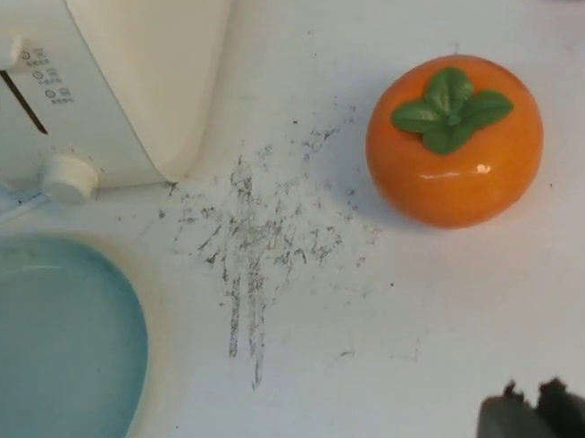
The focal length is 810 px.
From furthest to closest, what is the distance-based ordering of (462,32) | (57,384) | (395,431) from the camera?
(462,32), (57,384), (395,431)

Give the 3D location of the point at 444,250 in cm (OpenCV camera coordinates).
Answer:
(7.6, 1.6, 42.0)

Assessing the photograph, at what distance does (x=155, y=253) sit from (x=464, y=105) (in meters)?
0.189

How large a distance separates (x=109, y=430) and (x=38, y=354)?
0.070 metres

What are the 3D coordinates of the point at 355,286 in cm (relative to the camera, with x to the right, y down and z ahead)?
(3.2, 3.5, 42.1)

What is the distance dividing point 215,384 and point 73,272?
119mm

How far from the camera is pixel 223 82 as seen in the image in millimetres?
532

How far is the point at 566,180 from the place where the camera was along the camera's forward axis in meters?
0.426

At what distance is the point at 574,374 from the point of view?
369 millimetres

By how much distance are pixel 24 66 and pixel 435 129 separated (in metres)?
0.200

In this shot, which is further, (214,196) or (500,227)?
(214,196)

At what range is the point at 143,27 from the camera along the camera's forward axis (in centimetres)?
40.5

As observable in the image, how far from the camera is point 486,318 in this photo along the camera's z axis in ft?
1.290

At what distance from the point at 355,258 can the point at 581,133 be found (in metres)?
0.133

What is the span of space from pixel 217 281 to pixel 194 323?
1.08 inches

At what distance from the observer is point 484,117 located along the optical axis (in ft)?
1.270

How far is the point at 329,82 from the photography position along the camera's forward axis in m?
0.508

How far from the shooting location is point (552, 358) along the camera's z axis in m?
0.375

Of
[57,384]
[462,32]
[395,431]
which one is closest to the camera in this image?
[395,431]

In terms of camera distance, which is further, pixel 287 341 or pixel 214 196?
pixel 214 196

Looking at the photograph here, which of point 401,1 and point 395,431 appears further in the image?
point 401,1

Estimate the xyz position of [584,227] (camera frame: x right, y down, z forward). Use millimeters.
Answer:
(140, 4, 409)

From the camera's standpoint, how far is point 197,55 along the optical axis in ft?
1.538
